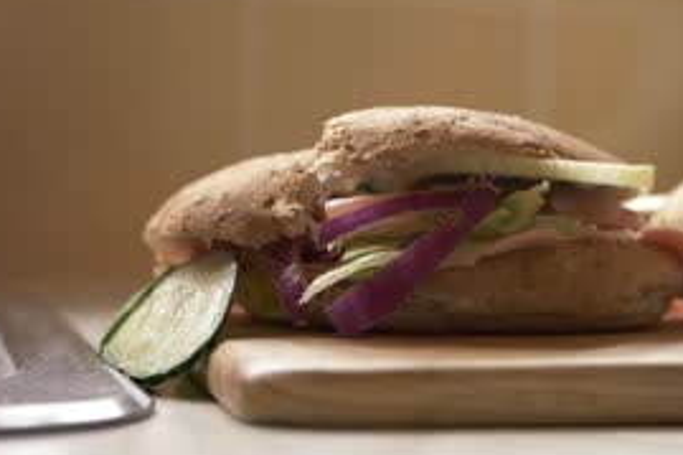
Q: What would a ruler say the red onion slice near (x=407, y=268) is, lengthwise, in cm?
A: 7.4 cm
Q: Compute the depth of the crusty bread roll near (x=450, y=291) in camera coordinates. Measure in cm.
A: 93.4 cm
